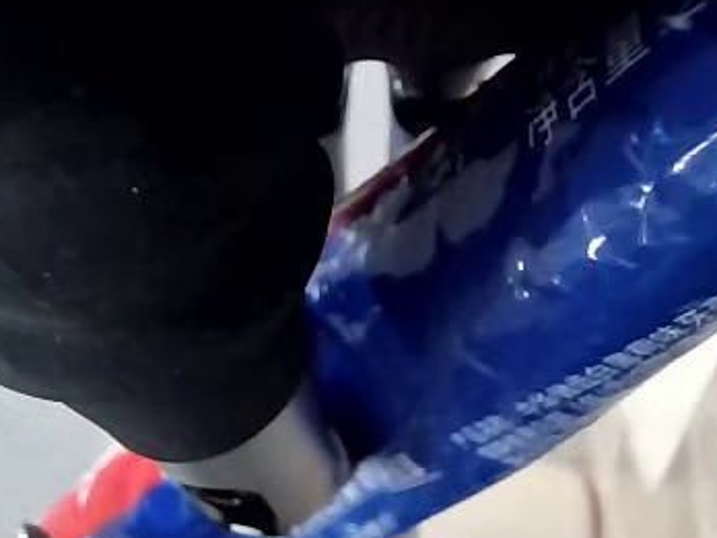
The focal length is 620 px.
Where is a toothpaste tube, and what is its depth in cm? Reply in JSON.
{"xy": [637, 180], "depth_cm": 7.1}
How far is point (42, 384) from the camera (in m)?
0.065
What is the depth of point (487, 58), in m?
0.083
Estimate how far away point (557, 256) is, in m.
0.077
